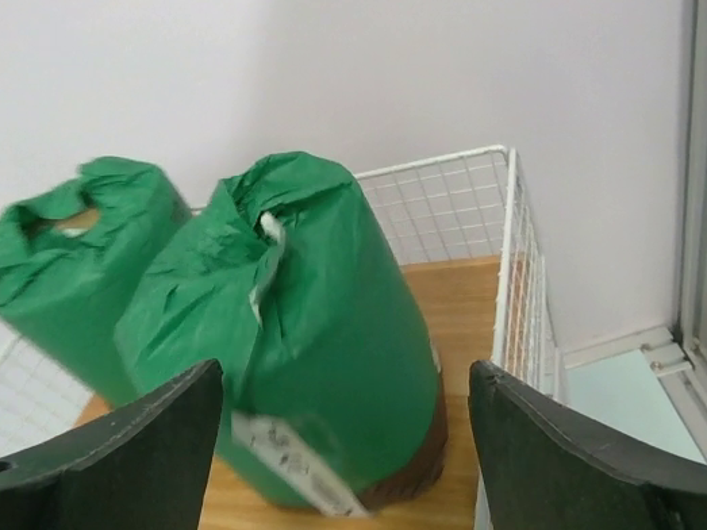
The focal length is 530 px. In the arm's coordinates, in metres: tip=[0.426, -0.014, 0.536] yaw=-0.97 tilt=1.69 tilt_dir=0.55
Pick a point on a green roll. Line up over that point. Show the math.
Green roll: at (58, 265)
Going straight down, the gripper lands at: (445, 520)
Error right in the image: about -0.150 m
Error up in the image: about 0.108 m
Image right, in the arm's axes = (cos(yaw), sin(yaw)) = (cos(-0.97), sin(-0.97)) = (0.565, -0.825)
Image up, in the arm's axes = (-sin(yaw), cos(yaw)) = (0.825, 0.565)
Move = error right * image right + error up * image up = -0.150 * (0.565, -0.825) + 0.108 * (0.825, 0.565) = (0.004, 0.185) m
Target = tip + move = (0.426, -0.014) + (0.004, 0.185) = (0.430, 0.171) m
Length of the move = sqrt(0.004^2 + 0.185^2) = 0.185 m
Lined up to begin with (within 0.02 m)? 0.185 >= 0.02, so no
